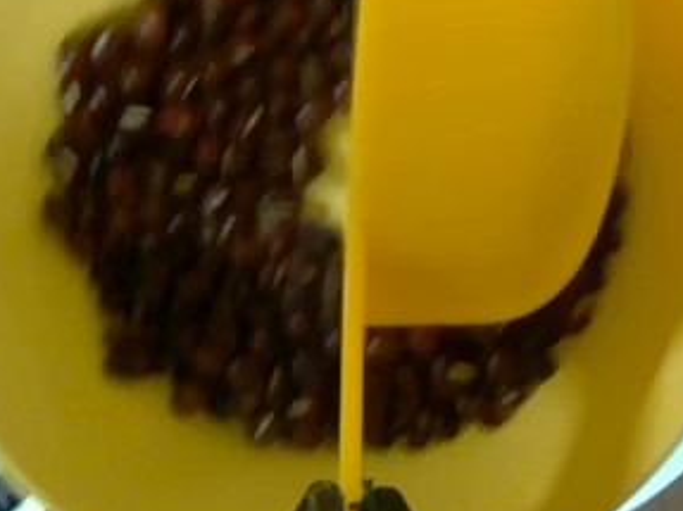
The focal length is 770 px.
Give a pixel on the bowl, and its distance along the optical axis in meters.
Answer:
(72,455), 0.128 meters

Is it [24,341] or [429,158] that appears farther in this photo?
[24,341]

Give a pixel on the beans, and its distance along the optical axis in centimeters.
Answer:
(191,150), 13.9 centimeters

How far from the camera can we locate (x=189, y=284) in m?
0.14

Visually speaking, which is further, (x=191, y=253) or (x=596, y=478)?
(x=191, y=253)

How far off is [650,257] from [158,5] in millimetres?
93

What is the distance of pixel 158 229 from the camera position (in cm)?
14.0

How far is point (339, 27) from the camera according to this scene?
13.6cm

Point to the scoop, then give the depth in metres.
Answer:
[489, 79], 0.097 metres

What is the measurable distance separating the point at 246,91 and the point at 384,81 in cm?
4.8

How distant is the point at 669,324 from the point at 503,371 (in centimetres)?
2.8

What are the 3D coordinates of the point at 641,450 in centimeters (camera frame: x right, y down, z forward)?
(4.5, 2.9, 11.4)

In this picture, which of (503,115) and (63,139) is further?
(63,139)

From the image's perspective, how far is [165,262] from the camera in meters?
0.14

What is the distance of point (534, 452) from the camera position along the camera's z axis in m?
0.12

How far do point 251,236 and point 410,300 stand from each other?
4.7 cm

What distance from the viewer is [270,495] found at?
13.1 cm

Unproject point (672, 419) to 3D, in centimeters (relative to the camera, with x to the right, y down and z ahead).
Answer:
(4.9, 2.4, 11.3)

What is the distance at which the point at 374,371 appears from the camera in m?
0.13

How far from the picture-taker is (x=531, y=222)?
0.10 metres
